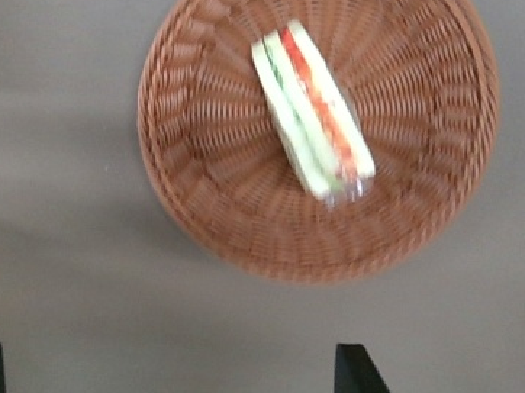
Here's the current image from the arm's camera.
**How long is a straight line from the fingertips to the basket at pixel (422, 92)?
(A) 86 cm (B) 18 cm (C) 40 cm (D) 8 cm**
(C) 40 cm

